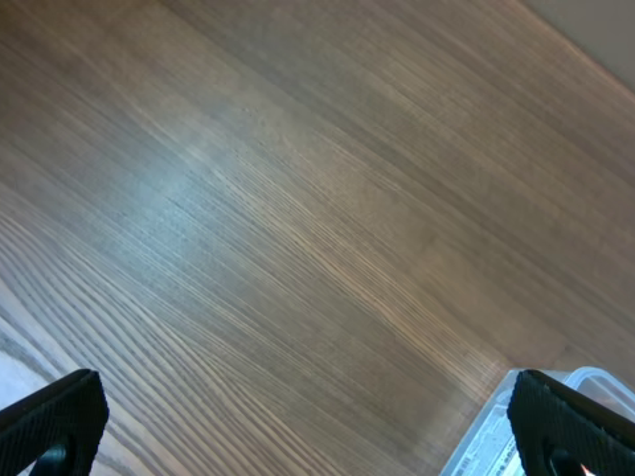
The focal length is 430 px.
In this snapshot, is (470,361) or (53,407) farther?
(470,361)

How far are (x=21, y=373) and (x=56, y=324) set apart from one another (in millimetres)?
45

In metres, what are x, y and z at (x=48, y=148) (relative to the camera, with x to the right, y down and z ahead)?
(-0.238, -0.079, 0.374)

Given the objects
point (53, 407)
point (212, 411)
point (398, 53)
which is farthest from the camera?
point (398, 53)

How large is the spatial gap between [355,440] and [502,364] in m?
0.153

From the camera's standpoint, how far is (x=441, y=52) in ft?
1.482

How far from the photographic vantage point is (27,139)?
0.373 metres

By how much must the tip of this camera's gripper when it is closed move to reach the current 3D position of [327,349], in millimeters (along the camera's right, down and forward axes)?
(11, 64, 282)

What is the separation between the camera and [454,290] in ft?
1.326

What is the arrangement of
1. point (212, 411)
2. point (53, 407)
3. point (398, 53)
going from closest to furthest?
1. point (53, 407)
2. point (212, 411)
3. point (398, 53)

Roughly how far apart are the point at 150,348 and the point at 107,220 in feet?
0.383

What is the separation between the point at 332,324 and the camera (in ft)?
1.252

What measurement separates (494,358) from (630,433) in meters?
0.361

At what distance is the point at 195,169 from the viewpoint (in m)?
0.390

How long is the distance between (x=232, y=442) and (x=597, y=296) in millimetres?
372

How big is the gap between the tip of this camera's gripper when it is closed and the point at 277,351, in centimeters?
28.4

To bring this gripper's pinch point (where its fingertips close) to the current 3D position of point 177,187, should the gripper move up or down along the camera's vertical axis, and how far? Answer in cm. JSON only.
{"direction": "up", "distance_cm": 8.0}

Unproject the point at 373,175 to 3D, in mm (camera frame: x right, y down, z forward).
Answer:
(54, -60, 414)

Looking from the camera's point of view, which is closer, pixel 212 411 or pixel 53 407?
pixel 53 407

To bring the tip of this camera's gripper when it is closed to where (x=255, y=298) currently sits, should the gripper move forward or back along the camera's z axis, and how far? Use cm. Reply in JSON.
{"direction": "forward", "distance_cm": 28.1}

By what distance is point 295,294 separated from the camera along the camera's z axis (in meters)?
0.382

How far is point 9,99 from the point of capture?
377 mm

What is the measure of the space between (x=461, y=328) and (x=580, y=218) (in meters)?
0.175

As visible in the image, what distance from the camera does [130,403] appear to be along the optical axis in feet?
1.135

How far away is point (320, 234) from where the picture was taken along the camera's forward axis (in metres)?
0.395

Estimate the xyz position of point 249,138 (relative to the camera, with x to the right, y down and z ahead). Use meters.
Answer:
(-0.064, -0.094, 0.403)

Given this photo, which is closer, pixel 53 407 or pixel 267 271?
pixel 53 407
